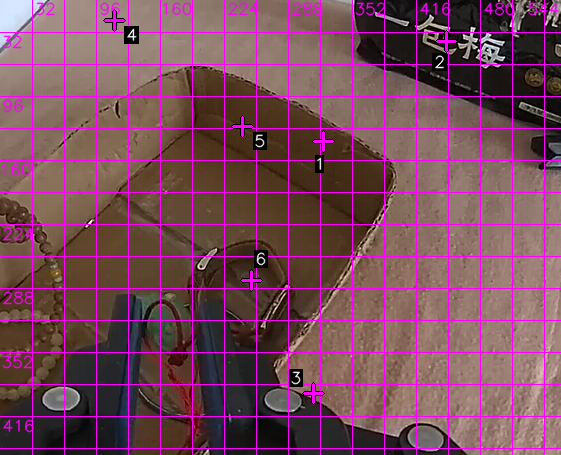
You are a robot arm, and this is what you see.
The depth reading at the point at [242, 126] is 31.8 cm.
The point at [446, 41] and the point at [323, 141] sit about 15.6 cm from each other.
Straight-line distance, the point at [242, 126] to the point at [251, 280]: 10.8 cm.
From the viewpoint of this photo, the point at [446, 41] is 34.0 cm away.
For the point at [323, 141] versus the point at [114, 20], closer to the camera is the point at [323, 141].
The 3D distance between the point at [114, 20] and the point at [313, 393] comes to 40.2 cm.
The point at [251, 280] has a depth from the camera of 28.0 cm.
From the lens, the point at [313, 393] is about 24.9 cm away.
